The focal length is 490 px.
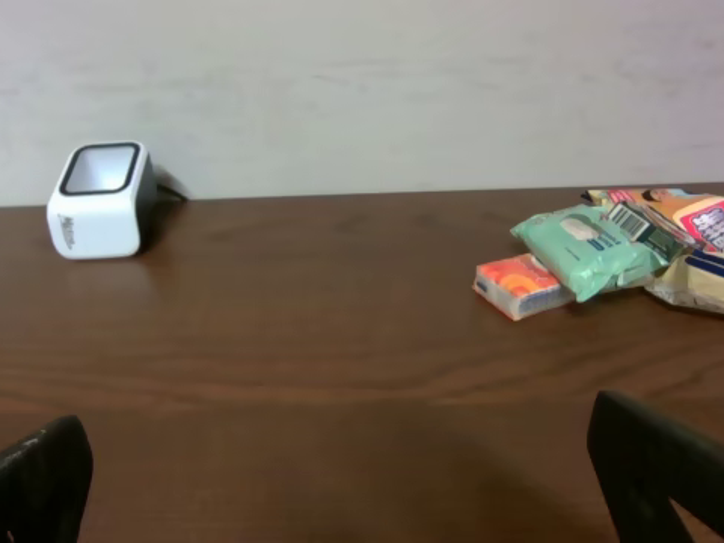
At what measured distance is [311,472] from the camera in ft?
0.914

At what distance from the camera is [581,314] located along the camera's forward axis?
1.337 feet

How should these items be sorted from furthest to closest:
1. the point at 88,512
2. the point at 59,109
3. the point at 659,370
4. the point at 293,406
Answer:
the point at 59,109 → the point at 659,370 → the point at 293,406 → the point at 88,512

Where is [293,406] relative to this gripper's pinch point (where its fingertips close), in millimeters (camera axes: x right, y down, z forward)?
(-38, 55, 226)

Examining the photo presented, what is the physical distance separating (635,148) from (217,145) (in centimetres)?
51.0

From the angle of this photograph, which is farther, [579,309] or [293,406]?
[579,309]

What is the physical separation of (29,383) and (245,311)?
166 mm

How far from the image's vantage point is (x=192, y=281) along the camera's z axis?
1.478 ft

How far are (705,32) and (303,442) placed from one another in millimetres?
609

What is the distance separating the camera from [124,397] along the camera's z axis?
1.066 feet

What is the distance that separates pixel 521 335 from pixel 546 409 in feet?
0.246

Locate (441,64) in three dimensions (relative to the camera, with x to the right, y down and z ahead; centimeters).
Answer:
(8.7, -23.1, 55.0)

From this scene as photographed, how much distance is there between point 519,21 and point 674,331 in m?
0.353

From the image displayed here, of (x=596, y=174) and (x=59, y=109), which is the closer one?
(x=59, y=109)

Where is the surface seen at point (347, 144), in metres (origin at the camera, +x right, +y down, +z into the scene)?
(-0.018, -0.153, 0.587)

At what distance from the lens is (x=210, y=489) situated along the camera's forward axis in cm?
26.8

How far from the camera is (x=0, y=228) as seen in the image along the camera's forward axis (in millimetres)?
548

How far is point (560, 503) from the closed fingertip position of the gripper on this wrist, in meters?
0.222

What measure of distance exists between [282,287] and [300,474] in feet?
0.641

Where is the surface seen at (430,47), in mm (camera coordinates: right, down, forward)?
(74, -245, 539)

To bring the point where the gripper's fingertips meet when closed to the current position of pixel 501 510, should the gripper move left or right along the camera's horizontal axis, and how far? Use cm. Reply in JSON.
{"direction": "right", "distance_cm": 8.0}

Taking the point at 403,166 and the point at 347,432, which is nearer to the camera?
the point at 347,432

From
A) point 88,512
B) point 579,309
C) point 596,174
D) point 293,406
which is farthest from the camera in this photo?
point 596,174

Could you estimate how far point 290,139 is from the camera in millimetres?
579

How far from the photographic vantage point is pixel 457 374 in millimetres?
347

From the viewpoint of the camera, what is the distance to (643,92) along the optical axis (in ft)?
1.924

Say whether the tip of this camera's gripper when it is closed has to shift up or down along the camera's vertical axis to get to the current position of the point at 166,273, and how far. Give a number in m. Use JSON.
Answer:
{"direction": "up", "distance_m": 0.032}
